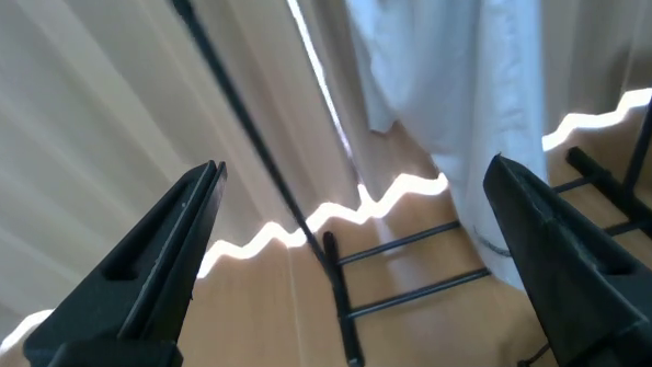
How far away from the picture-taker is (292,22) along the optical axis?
721 millimetres

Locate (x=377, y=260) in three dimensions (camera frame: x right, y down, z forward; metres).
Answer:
(0.143, 0.213, 0.991)

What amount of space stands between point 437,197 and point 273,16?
0.683 meters

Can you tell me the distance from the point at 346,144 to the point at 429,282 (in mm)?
413

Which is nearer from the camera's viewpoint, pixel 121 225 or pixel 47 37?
pixel 47 37

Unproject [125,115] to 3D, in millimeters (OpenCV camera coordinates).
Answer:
(-446, -151, 794)

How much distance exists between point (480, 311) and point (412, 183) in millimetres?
432

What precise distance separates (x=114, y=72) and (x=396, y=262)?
80.2cm

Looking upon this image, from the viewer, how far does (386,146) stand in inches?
40.52

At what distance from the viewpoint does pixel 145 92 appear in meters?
0.770

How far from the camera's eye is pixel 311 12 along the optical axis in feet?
2.344

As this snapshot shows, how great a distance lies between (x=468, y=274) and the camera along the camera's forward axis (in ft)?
2.886

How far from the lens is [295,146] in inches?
36.64

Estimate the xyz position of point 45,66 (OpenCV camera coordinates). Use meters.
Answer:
(-0.557, -0.233, 0.708)

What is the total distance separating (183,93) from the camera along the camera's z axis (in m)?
0.778

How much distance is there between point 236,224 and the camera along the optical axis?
1066 mm

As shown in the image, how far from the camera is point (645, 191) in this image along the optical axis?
2.886 feet

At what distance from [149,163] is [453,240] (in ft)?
2.658

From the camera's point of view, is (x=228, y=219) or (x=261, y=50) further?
(x=228, y=219)

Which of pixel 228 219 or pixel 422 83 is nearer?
pixel 422 83

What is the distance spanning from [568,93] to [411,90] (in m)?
0.645

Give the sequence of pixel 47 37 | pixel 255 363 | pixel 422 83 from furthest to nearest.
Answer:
pixel 255 363 → pixel 47 37 → pixel 422 83

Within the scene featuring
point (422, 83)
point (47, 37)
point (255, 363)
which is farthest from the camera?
point (255, 363)
